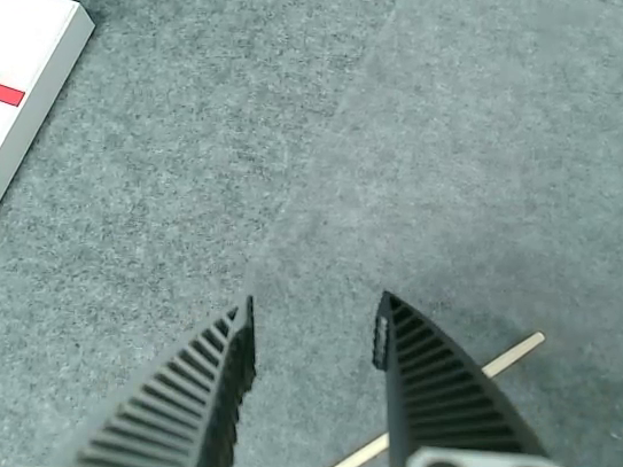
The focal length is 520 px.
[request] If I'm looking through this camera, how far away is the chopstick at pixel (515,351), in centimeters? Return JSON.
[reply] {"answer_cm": 26.3}
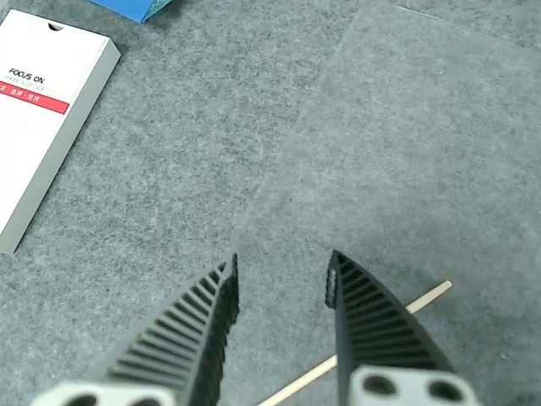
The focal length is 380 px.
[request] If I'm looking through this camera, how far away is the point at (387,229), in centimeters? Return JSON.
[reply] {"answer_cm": 27.4}
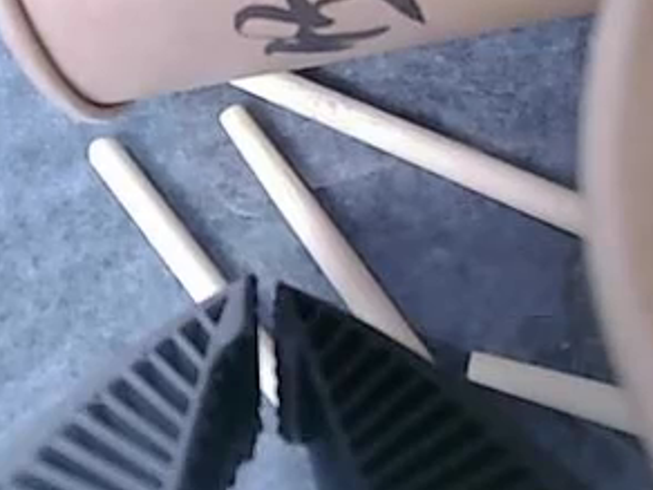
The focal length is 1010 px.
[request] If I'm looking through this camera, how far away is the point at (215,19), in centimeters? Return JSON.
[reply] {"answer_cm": 11.5}
